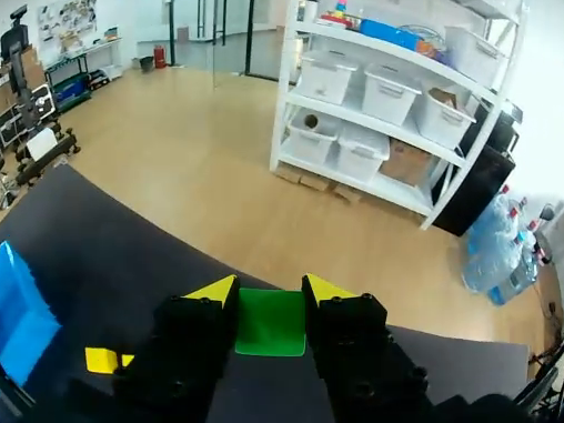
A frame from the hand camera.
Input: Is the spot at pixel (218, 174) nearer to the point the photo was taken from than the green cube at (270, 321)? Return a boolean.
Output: False
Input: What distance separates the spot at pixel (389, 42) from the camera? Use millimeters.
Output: 770 mm
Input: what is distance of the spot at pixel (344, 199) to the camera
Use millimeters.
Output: 1461 mm
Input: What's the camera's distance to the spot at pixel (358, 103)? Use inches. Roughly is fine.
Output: 44 in
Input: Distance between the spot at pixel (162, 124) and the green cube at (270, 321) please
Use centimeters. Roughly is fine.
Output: 217 cm
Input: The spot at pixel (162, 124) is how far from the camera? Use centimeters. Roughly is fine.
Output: 181 cm
